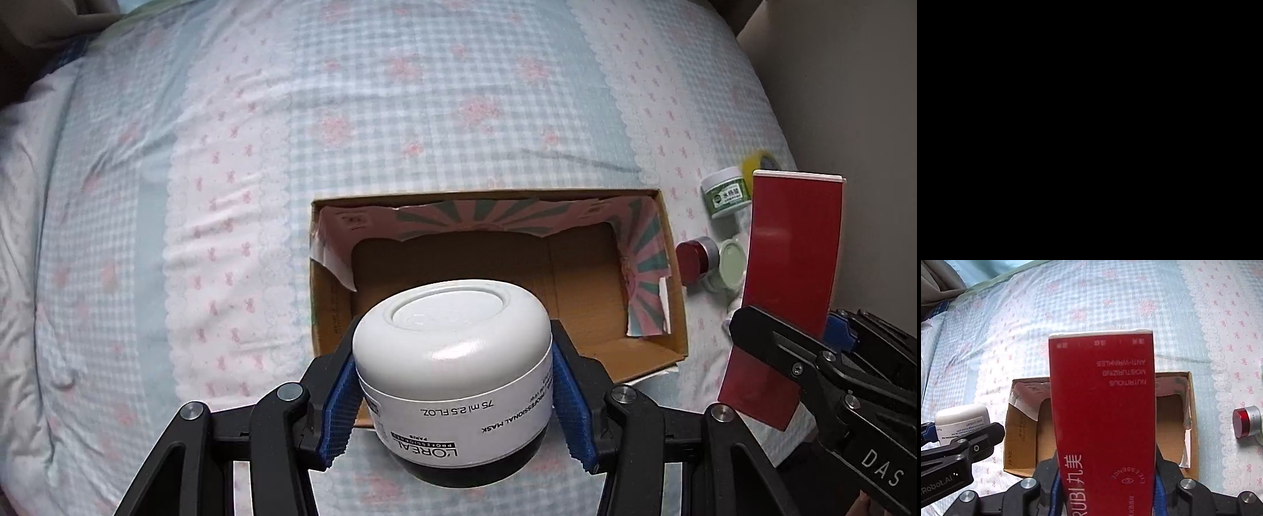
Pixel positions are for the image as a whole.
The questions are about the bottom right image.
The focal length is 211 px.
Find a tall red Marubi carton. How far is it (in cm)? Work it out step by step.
Location: (1103, 430)
Edge pixels: (1056, 440), (1155, 435)
Size in pixels = √((1155 - 1056)² + (440 - 435)²) = 99 px
Physical size ≈ 3.9 cm
Distance from the camera = focal length · physical size / size in pixels = 211 · 3.9 / 99 = 8.3 cm
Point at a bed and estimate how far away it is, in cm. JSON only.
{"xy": [1174, 294], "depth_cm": 44.2}
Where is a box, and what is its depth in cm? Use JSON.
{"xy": [1193, 417], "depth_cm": 26.9}
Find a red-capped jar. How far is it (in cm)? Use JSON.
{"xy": [1246, 422], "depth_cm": 29.0}
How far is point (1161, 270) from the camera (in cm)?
47.3
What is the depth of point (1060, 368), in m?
0.08
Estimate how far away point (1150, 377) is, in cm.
7.7
